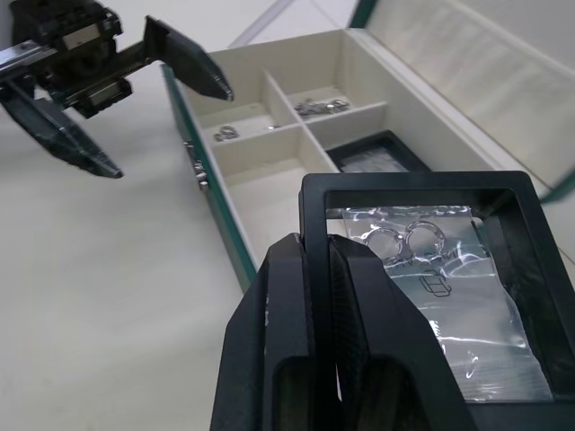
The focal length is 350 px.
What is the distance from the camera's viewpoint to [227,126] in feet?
1.021

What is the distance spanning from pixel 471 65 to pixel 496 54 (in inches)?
0.69

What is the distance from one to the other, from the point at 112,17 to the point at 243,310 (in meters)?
0.192

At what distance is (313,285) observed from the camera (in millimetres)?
90

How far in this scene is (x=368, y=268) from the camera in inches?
2.95

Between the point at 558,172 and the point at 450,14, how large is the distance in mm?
136

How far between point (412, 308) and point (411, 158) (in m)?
0.234

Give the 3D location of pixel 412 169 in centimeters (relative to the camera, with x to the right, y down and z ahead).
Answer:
(10.0, -3.7, 27.9)

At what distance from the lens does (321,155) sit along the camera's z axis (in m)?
0.259

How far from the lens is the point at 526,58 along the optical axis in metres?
0.215

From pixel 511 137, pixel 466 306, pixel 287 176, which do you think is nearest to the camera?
pixel 466 306

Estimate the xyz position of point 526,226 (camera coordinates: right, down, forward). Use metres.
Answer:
(0.070, 0.003, 0.101)

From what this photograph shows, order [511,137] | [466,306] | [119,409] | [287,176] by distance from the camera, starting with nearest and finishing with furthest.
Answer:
[466,306], [119,409], [511,137], [287,176]

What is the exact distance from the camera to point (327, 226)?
10.8 centimetres

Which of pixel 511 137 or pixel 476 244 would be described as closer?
pixel 476 244

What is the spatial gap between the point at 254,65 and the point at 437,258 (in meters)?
0.250

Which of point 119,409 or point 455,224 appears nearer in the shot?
point 455,224

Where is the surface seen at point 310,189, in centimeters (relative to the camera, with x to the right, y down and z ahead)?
(0.7, -0.8, 10.5)

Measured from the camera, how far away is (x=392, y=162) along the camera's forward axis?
28.6 centimetres

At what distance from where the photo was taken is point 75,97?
0.632 ft

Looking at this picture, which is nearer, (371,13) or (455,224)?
(455,224)

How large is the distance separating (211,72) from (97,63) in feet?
0.207

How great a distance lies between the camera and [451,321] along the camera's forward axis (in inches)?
3.90
